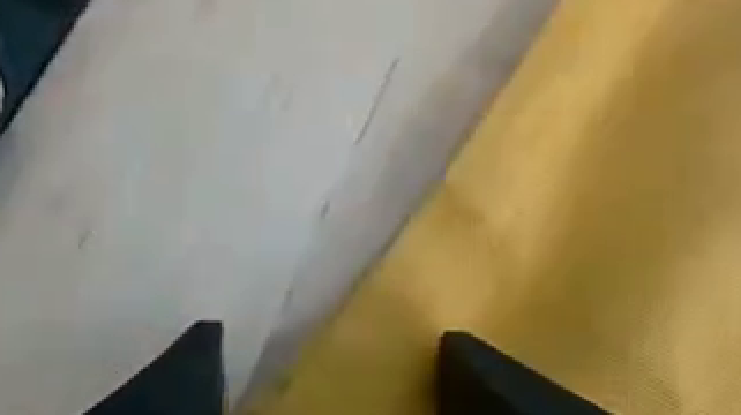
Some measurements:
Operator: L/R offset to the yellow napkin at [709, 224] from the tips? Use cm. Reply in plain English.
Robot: Measured sideways from the fingers, the position of the yellow napkin at [709, 224] is 5.4cm to the right.
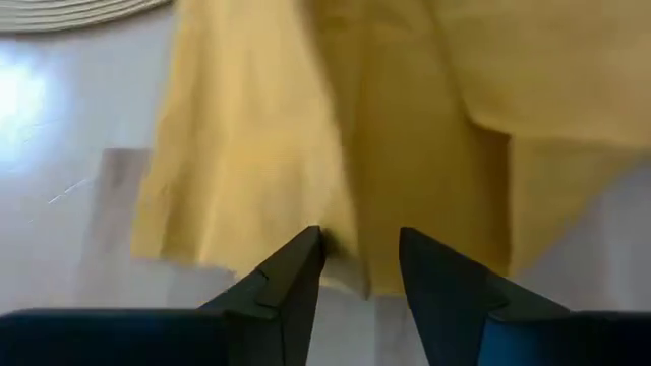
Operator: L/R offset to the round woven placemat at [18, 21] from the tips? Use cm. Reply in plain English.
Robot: Measured sideways from the fingers, the position of the round woven placemat at [18, 21] is 18.0cm to the left.
